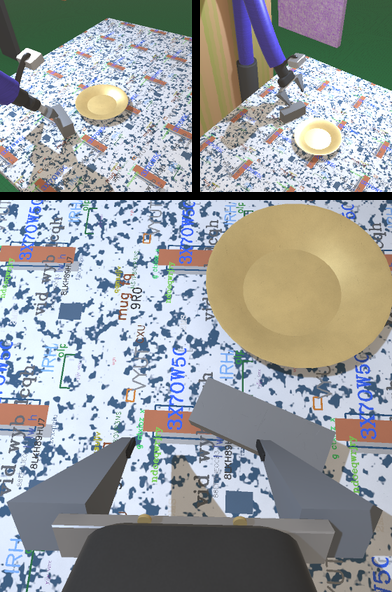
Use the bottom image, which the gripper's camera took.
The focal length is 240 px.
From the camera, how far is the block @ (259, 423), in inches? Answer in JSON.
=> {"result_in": 6.3}
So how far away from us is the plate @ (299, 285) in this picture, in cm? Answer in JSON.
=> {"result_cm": 22.4}
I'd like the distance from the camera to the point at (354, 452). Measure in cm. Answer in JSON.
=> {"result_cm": 19.8}
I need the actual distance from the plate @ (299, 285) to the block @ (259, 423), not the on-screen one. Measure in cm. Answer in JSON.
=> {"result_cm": 14.8}
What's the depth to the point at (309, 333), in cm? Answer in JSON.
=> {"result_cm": 21.5}
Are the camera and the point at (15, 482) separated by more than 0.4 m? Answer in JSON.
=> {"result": false}
